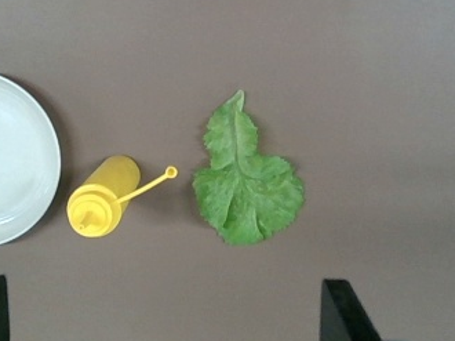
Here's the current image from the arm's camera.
Q: My fingers vs the leaf: how far apart, left to right (centimetres)?
A: right: 6.7 cm
Q: Advance the TCP 77 cm along its approach direction: would it remain short of the leaf? (Y/N)
A: N
